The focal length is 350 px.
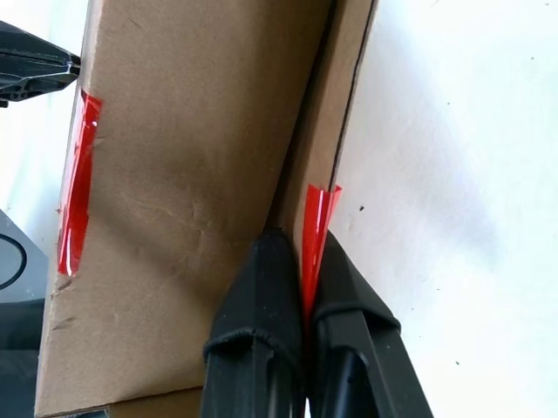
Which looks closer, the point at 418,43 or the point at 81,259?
the point at 81,259

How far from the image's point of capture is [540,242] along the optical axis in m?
0.11

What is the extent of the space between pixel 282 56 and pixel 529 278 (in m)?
0.11

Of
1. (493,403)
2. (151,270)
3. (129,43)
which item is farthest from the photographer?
(493,403)

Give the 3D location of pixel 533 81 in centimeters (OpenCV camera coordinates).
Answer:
(8.5, -4.1, 11.2)

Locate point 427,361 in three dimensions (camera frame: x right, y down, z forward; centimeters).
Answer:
(5.9, 5.9, 13.0)

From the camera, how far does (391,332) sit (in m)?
0.06

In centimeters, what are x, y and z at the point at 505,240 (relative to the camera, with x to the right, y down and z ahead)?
(7.9, 1.2, 11.7)

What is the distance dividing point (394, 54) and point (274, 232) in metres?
0.09

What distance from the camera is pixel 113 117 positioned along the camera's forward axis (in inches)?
3.01

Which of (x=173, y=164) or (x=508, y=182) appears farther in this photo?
(x=508, y=182)

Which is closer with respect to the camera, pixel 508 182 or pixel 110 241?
pixel 110 241

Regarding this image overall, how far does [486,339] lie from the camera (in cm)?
12.0

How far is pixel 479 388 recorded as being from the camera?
121 mm

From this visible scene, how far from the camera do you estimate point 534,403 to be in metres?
0.11

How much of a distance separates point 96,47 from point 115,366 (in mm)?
86

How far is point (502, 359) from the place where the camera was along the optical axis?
0.12 meters

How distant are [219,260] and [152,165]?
34 millimetres

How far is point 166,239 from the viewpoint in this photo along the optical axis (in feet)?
0.30

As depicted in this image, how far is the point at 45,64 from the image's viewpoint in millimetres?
135

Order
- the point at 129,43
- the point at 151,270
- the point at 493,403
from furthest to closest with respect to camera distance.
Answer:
the point at 493,403, the point at 151,270, the point at 129,43

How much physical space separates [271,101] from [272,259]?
0.04 m

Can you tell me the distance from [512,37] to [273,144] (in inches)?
3.60
